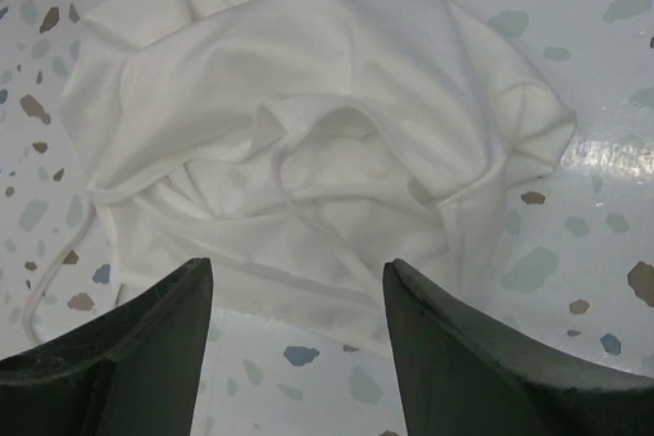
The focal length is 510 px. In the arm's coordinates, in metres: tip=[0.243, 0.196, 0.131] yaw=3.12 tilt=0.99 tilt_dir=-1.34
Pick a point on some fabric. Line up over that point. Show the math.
Fabric: pixel (305, 137)
Spot straight below the gripper: (377, 260)
Offset right in the picture ~ -0.022 m
Offset up in the picture ~ 0.056 m
Picture right, in the arm's axes = (cos(yaw), sin(yaw)) = (cos(3.12), sin(3.12)) = (-1.000, 0.022)
Picture up, in the arm's axes = (-sin(yaw), cos(yaw)) = (-0.022, -1.000)
Move = offset right * picture right + offset up * picture up = -0.022 * (-1.000, 0.022) + 0.056 * (-0.022, -1.000) = (0.021, -0.056) m
Target = tip + move = (0.243, 0.196) + (0.021, -0.056) = (0.264, 0.140) m
Distance to move = sqrt(0.021**2 + (-0.056)**2) = 0.060 m
Lined up before the move (within 0.02 m)? 0.060 >= 0.02, so no
